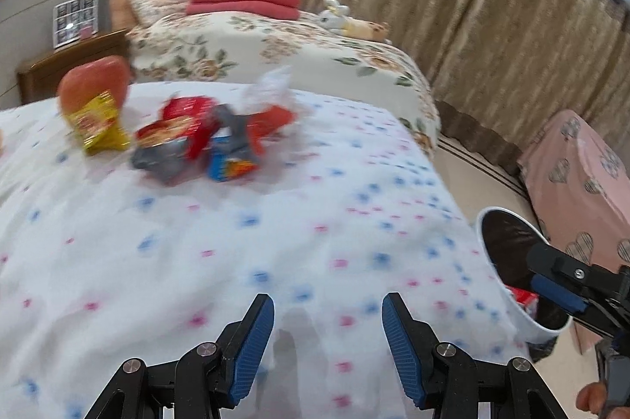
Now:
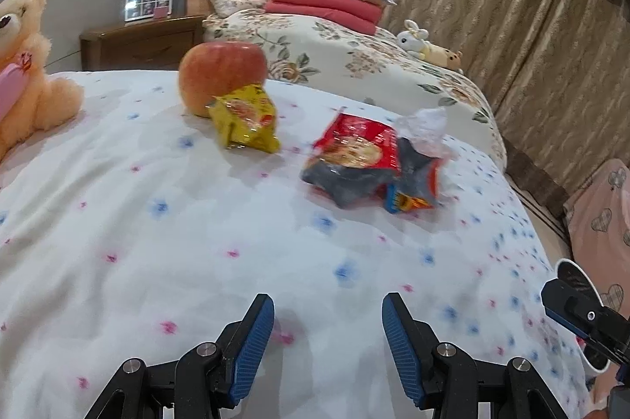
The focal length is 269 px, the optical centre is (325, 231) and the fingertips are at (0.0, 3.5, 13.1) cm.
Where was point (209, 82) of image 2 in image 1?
[74, 103]
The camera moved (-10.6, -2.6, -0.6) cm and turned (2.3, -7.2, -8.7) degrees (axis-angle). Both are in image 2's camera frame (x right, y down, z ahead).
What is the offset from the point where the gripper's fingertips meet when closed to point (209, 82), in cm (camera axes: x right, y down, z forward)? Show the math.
Match in image 1: (74, 103)
Lens distortion: too large to triangulate
Depth ≈ 19.3 cm
Right of the camera ≈ -10.1 cm
Down from the camera ≈ -13.1 cm
From the fingertips = (right, down, depth) − fingertips = (-10.1, -13.1, 19.3) − (0.0, 3.5, 13.1) = (-10.1, -16.6, 6.2) cm
Would the fingertips close on that exact spot? no
